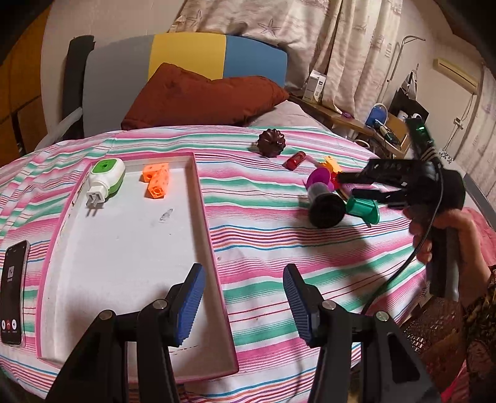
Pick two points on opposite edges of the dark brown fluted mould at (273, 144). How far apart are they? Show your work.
Physical span ≈ 5.8 cm
Endpoints: (258, 138), (284, 148)
Span in the image = √((284 − 258)² + (148 − 138)²) = 28 px
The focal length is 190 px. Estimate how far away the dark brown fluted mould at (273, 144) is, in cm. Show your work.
Depth = focal length × physical span / span in the image = 190 × 5.8 / 28 = 39.4 cm
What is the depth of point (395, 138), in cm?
136.4
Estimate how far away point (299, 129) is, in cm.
57.6
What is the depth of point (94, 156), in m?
0.288
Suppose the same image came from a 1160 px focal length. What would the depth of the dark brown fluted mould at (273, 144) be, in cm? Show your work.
Depth = focal length × physical span / span in the image = 1160 × 5.8 / 28 = 240.3 cm
